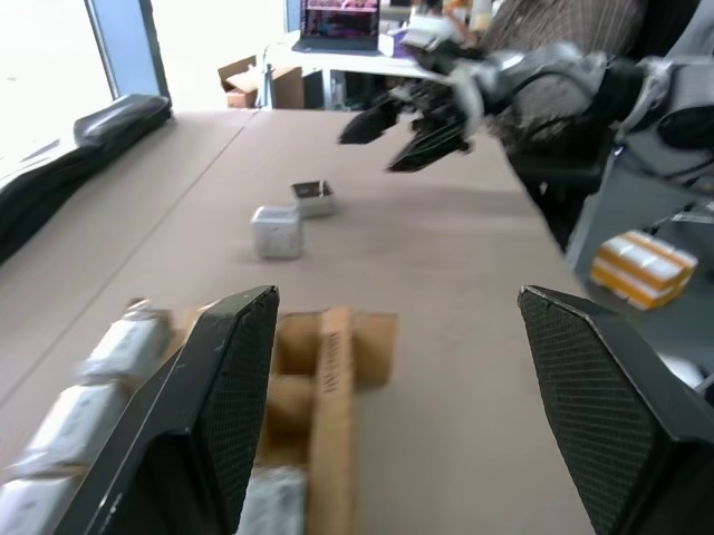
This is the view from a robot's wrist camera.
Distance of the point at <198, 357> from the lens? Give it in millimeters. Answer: ~68 millimeters
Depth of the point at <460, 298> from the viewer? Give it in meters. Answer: ~0.340 meters
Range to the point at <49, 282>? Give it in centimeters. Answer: ~34.9 centimeters
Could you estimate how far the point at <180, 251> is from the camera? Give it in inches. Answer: ~15.4 inches
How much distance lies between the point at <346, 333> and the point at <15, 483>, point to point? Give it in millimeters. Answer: ~156 millimeters
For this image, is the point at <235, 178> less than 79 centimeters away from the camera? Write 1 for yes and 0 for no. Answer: 1
